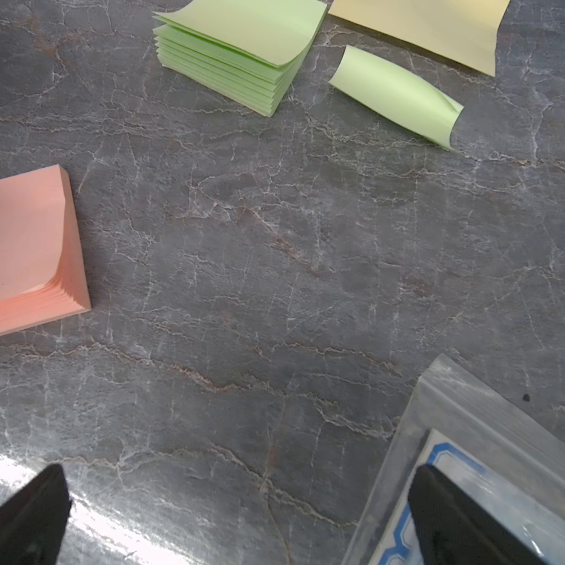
To reach the pale yellow page at (448, 17) from the image centre, should the gripper move away from or towards the image's right edge?
towards

If the photo were rotated a quarter turn counterclockwise, would the green page at (389, 89) end up nearer the bottom or top?
top

